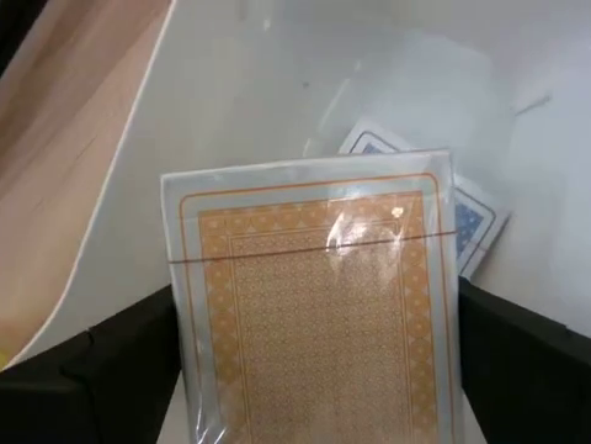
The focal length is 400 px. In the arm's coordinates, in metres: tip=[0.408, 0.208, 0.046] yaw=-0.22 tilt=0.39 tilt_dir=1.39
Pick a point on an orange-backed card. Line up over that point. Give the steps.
Orange-backed card: at (318, 313)
Where the gripper would land: (313, 295)
Offset right in the picture ≈ -0.001 m
Offset up in the picture ≈ 0.000 m
Picture right, in the arm's axes = (cos(yaw), sin(yaw)) = (cos(-0.22), sin(-0.22)) = (0.976, -0.218)
Picture up, in the arm's axes = (-sin(yaw), cos(yaw)) = (0.218, 0.976)
Move = offset right × picture right + offset up × picture up = -0.001 × (0.976, -0.218) + 0.000 × (0.218, 0.976) = (-0.001, 0.000) m
Target = tip + move = (0.408, 0.208) + (-0.001, 0.000) = (0.407, 0.208) m
Distance to move = √((-0.001)² + 0.000²) = 0.001 m
Lined up already (within 0.02 m)? 0.001 < 0.02, so yes
